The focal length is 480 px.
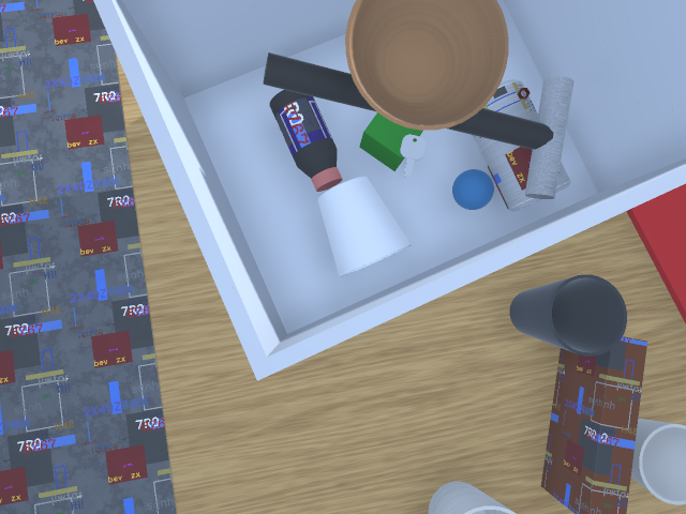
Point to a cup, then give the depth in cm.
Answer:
(359,226), 44.5 cm

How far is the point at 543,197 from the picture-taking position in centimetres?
45.7

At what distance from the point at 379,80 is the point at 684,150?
26.7cm

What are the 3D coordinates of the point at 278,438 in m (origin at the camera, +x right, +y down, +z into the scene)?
(-0.067, 0.188, 0.495)

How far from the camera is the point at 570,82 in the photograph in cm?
44.3

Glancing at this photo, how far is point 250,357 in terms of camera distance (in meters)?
0.29

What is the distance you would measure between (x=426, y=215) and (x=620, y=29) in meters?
0.24

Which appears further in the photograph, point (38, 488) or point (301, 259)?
point (38, 488)

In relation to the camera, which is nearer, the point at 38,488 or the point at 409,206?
the point at 409,206

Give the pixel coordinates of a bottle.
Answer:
(307, 137)

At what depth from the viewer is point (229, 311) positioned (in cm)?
28.9

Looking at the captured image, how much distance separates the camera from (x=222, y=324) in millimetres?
503

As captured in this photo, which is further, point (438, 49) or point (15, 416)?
point (15, 416)

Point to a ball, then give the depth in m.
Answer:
[473,190], 0.487 m

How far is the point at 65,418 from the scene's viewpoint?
111.1 cm

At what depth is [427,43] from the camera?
1.304 feet

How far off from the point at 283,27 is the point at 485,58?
0.21 meters

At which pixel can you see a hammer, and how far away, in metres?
(481, 124), 0.425 metres

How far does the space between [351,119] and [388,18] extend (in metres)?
0.15

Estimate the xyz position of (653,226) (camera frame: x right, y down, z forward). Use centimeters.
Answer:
(34.4, -3.4, 53.2)

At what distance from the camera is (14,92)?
3.859 ft
